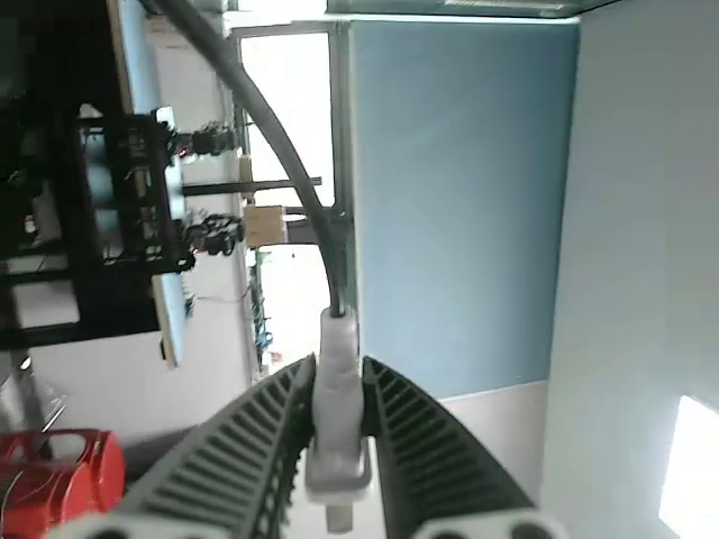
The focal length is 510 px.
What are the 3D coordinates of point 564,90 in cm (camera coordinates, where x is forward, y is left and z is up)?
(140.2, -56.9, 48.8)

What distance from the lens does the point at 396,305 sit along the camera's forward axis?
1.499 metres

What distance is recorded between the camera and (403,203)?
1408mm

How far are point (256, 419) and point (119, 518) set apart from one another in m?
0.031

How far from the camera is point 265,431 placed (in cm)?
9.7

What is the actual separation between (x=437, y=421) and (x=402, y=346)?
1.469m

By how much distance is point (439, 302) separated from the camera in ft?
5.021

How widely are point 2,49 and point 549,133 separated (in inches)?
55.08

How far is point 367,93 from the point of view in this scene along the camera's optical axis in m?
1.318

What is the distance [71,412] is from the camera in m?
1.883

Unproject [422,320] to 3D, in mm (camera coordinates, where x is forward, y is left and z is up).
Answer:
(1536, -198, -161)

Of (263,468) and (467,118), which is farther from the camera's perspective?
(467,118)

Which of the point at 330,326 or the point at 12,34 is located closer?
the point at 330,326

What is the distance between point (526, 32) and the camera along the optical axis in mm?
1338

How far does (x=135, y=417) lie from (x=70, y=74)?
1.273 metres

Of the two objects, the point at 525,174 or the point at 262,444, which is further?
the point at 525,174

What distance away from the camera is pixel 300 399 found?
110mm

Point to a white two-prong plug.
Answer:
(334, 431)
